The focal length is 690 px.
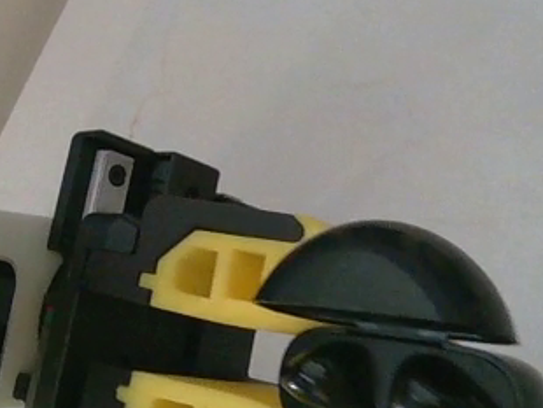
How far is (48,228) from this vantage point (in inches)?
7.03

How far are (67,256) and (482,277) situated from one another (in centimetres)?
11.0

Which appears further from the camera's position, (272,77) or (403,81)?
(272,77)

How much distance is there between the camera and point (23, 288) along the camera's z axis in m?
0.17

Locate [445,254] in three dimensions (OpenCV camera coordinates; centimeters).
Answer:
(2.7, 0.8, 11.1)

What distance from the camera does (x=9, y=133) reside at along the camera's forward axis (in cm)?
63.9

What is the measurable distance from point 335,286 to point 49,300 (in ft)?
0.30

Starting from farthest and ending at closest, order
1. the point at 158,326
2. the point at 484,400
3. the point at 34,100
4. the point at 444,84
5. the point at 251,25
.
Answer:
1. the point at 34,100
2. the point at 251,25
3. the point at 444,84
4. the point at 158,326
5. the point at 484,400

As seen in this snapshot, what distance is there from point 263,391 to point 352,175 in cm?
22.9

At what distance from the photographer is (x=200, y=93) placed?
47.6cm

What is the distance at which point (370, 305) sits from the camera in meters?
0.11

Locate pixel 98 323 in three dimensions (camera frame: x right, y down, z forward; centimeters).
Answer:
(-4.2, 2.9, 16.5)

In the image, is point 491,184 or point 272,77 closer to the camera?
point 491,184

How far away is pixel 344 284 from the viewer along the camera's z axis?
11.2cm

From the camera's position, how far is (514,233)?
1.014ft

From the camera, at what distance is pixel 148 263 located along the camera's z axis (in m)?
0.16

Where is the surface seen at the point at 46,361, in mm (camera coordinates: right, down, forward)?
(-55, 39, 163)

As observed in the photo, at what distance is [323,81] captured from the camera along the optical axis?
1.335ft

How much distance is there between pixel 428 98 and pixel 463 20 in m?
0.04

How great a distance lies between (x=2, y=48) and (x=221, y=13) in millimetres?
312

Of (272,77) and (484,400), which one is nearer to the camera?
(484,400)

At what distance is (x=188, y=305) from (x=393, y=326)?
0.163 feet

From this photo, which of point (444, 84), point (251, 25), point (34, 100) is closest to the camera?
point (444, 84)
